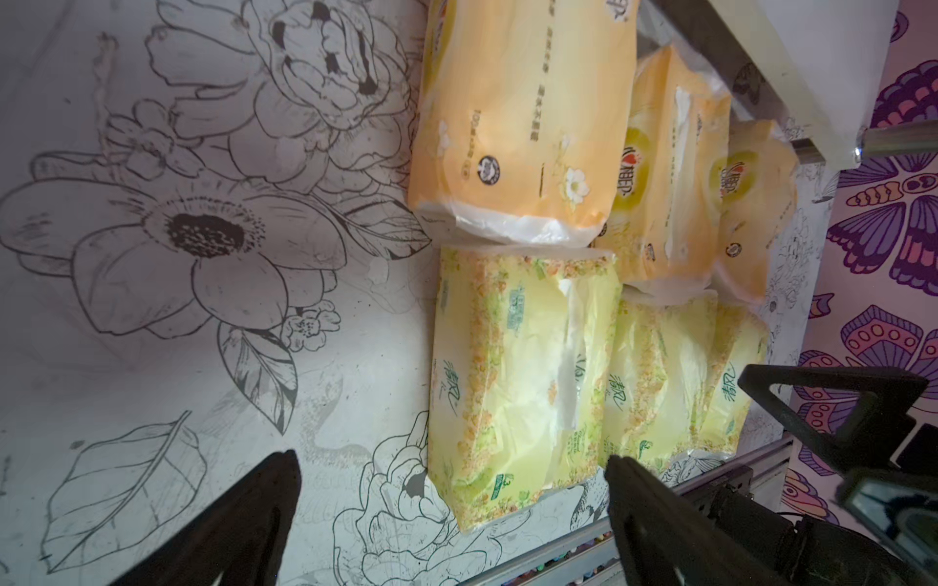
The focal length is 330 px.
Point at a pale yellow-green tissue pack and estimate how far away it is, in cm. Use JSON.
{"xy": [525, 303], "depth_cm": 14.7}
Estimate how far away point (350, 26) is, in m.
0.136
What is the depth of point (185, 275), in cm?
12.0
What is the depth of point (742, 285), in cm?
28.0
